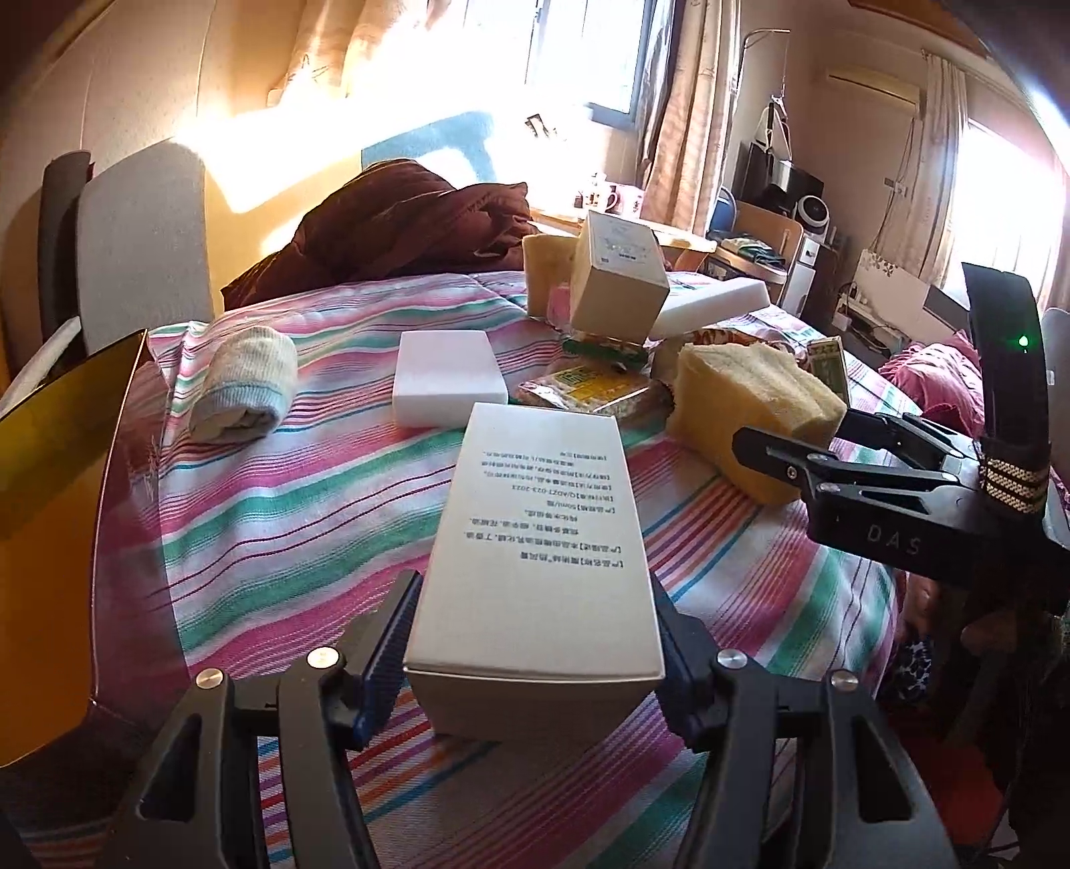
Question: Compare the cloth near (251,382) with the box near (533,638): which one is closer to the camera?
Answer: box

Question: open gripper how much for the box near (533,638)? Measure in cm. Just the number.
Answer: 5.0

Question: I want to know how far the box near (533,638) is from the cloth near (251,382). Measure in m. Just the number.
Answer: 0.183

